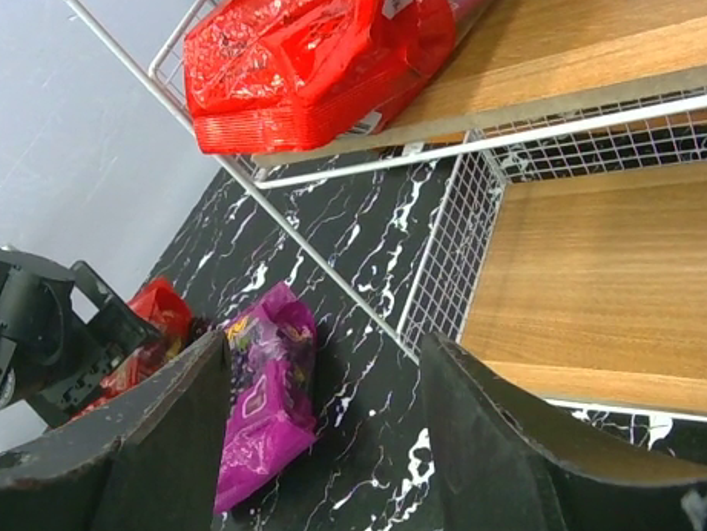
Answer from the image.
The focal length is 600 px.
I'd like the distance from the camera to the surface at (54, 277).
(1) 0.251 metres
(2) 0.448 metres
(2) 0.448 metres
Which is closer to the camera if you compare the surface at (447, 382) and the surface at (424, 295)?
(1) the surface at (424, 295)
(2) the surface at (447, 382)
(2) the surface at (447, 382)
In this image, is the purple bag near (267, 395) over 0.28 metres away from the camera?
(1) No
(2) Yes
(2) Yes
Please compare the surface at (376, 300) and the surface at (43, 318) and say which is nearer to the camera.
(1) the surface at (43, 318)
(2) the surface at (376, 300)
(1) the surface at (43, 318)
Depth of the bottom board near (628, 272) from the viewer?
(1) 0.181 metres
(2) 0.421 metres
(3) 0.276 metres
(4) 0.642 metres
(2) 0.421 metres
